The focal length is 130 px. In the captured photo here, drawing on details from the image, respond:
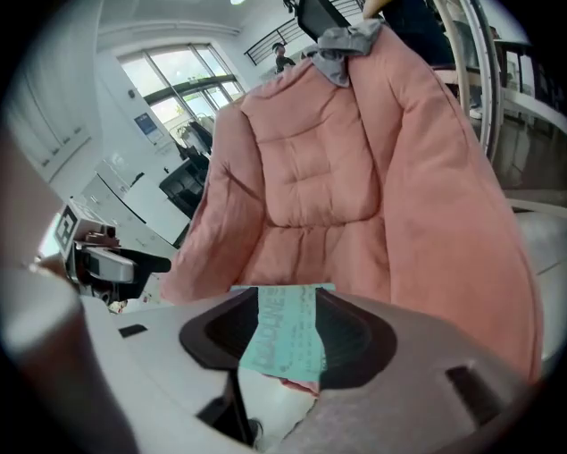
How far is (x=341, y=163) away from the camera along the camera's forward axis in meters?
0.313

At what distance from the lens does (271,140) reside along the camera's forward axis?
0.408 meters

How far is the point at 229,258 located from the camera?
35.7 cm

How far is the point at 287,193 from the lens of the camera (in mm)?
428

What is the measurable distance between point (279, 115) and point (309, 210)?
12.74 inches

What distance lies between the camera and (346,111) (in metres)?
0.258

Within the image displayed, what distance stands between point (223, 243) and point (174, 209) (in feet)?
7.295

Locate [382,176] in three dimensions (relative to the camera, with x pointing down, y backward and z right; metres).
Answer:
(-0.108, -0.242, 0.216)

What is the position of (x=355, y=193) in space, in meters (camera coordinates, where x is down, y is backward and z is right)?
(-0.081, -0.300, 0.177)

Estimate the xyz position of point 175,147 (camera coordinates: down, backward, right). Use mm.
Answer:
(-1654, -2140, -2303)

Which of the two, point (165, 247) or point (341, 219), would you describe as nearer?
point (341, 219)

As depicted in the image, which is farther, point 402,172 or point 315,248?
point 315,248

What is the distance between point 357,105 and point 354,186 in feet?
0.694

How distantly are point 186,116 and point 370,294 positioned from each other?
14.446 feet

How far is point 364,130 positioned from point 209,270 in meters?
0.520

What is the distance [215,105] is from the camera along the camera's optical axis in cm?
291.0

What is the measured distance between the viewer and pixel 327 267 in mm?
313

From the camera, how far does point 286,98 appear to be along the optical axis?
31.8 centimetres

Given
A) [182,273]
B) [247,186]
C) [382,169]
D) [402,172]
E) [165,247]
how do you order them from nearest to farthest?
[402,172]
[382,169]
[182,273]
[247,186]
[165,247]

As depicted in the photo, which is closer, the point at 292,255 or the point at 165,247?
the point at 292,255

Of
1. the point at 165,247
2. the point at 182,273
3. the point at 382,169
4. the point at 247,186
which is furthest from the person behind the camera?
the point at 165,247

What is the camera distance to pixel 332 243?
1.101 feet

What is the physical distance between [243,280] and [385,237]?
370 millimetres
